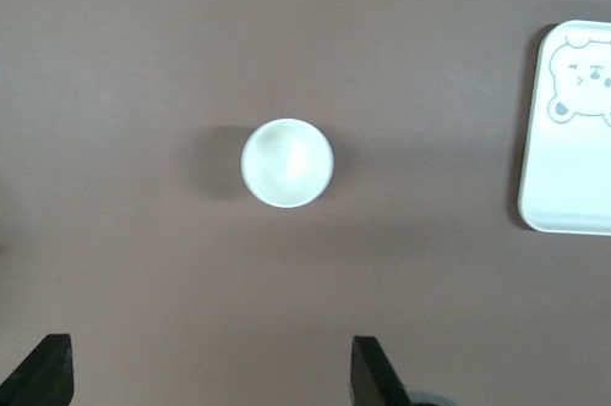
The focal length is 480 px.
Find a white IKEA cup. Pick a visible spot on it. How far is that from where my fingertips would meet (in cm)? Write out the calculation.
Where the fingertips would meet: at (211, 361), depth: about 16.4 cm
White IKEA cup: at (288, 153), depth: about 42.7 cm
Ahead = object depth - fingertip depth = 42.7 - 16.4 = 26.3 cm
Right of the fingertips: about 5.2 cm
Down from the fingertips: about -8.8 cm
Distance = sqrt(ahead^2 + right^2 + down^2) = sqrt(26.3^2 + 5.2^2 + (-8.8)^2) = 28.2 cm
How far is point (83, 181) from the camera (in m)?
0.487
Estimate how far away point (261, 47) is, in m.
0.479
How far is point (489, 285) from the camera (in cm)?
52.3
